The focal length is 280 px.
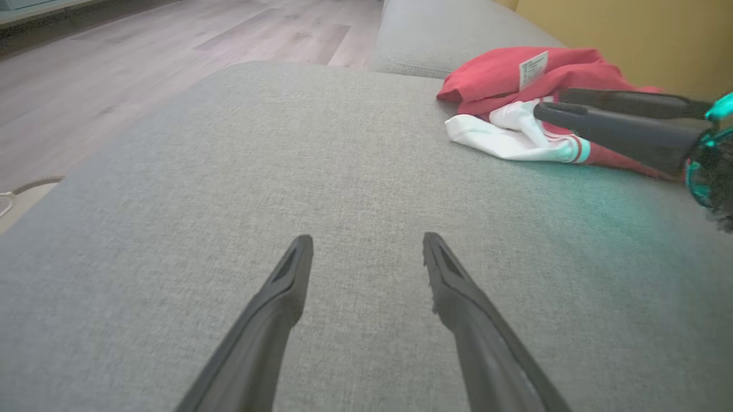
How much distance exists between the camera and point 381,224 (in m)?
0.188

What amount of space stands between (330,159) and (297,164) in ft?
0.086

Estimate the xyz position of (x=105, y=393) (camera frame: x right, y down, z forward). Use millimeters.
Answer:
(-124, 83, 124)

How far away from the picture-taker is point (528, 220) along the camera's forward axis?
0.654 feet

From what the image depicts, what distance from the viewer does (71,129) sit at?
2.774ft

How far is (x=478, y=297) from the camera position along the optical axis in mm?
73

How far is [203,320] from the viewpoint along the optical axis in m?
0.145

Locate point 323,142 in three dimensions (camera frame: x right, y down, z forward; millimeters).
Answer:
(-38, -67, 243)

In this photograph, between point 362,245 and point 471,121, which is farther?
point 471,121

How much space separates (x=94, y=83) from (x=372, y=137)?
1.447 meters

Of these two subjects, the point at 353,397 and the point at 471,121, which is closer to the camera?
the point at 353,397

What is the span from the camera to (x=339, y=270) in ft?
0.544

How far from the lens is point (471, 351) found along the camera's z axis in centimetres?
6.7

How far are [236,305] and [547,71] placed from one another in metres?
0.312

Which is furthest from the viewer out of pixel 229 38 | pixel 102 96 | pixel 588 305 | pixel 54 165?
pixel 229 38

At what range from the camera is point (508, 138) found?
25.8cm

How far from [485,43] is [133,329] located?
29.33 inches

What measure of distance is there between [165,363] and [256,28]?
7.083ft

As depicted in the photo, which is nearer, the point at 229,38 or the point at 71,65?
the point at 71,65

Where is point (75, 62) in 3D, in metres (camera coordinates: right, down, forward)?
(-1.346, -0.728, 1.202)

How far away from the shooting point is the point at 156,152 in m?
0.230

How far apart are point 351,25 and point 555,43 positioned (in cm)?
173.3

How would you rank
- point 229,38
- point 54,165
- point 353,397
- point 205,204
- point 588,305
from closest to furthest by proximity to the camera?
1. point 353,397
2. point 588,305
3. point 205,204
4. point 54,165
5. point 229,38
